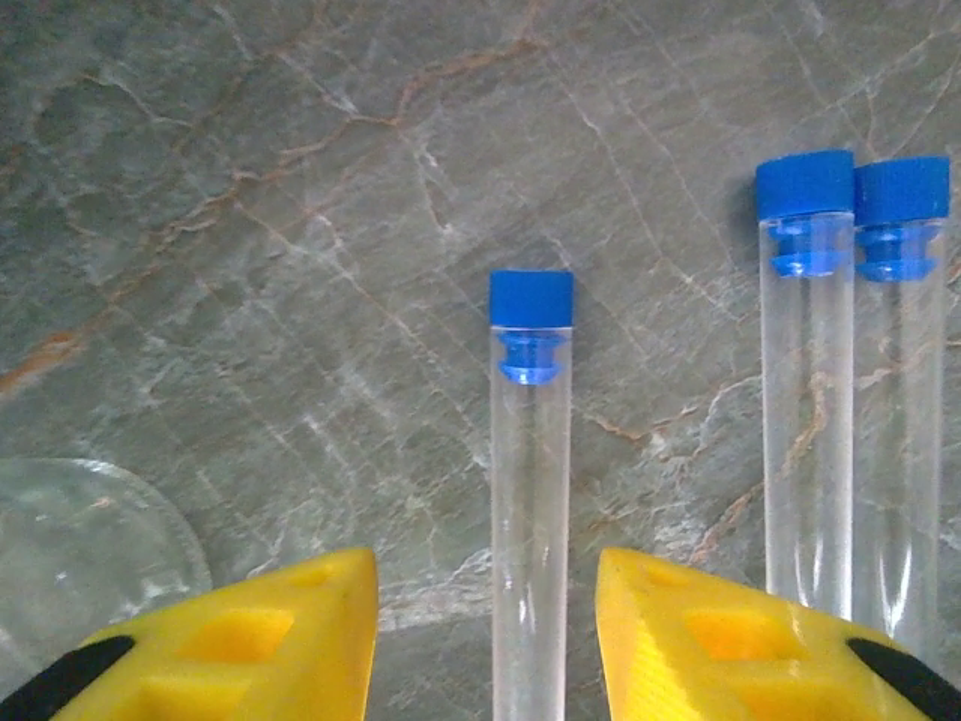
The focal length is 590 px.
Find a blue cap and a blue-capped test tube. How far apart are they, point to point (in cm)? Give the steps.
Blue cap: at (805, 184), depth ≈ 10.0 cm
Blue-capped test tube: at (532, 301), depth ≈ 10.5 cm
Gap across the image ≈ 5.0 cm
Depth gap = 10.5 − 10.0 = 0.5 cm
Straight-line distance = √(gap across the image² + depth gap²) = √(5.0² + 0.5²) = 5.0 cm
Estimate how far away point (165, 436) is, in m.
0.124
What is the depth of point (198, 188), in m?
0.118
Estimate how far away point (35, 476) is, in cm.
12.6
